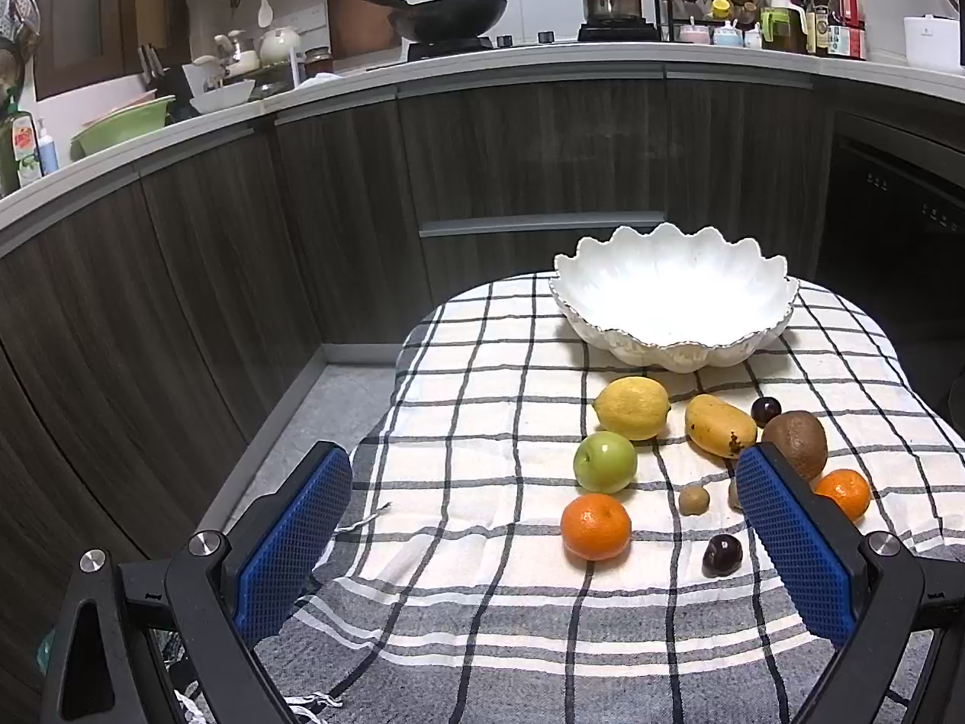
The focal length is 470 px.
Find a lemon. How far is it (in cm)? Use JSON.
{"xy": [632, 407], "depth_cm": 36.6}
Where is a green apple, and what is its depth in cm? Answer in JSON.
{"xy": [606, 462], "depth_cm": 32.3}
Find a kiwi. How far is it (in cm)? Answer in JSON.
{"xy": [797, 432], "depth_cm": 31.4}
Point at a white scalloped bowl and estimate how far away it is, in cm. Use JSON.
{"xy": [665, 297], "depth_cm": 59.3}
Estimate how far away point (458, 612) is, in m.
0.25
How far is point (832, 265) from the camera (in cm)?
95.7
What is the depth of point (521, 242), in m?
1.10
